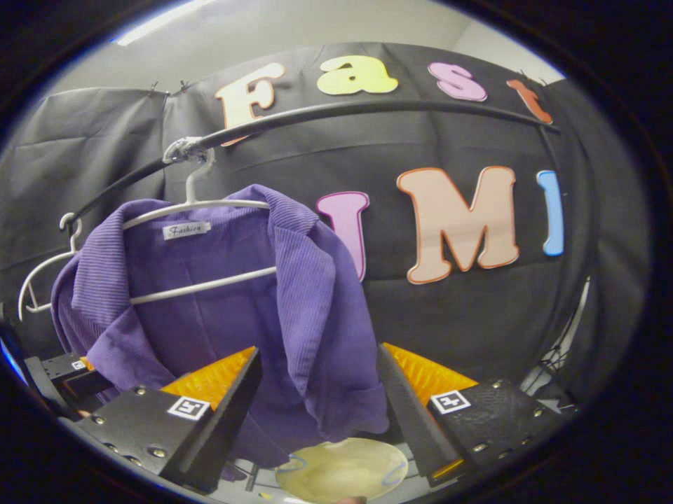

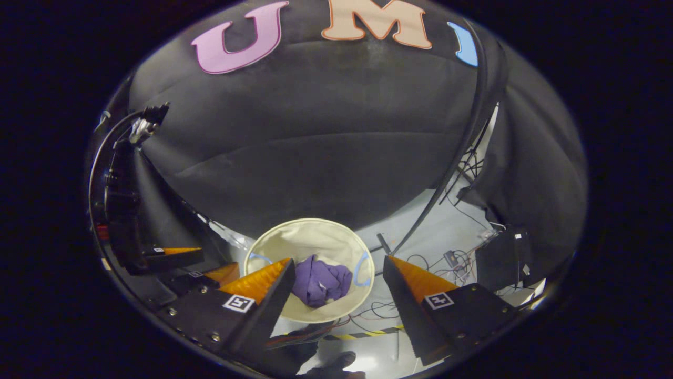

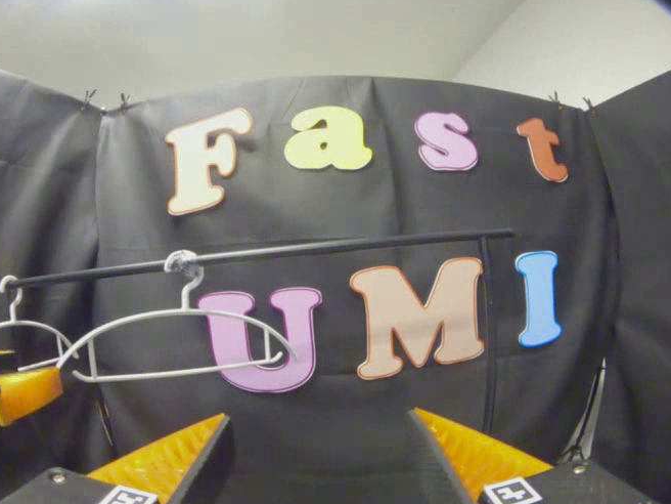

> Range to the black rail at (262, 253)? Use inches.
17.6
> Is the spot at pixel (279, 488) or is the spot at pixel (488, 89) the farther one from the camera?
spot at pixel (488, 89)
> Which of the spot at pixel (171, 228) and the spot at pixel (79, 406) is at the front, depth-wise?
spot at pixel (79, 406)
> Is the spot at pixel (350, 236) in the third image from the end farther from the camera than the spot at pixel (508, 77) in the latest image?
No.
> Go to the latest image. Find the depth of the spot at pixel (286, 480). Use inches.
26.1
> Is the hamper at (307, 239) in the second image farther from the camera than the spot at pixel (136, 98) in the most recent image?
No.
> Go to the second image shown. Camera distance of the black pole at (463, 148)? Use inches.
9.2
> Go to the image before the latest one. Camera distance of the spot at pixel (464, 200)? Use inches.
46.0
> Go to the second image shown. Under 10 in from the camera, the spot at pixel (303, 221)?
No.
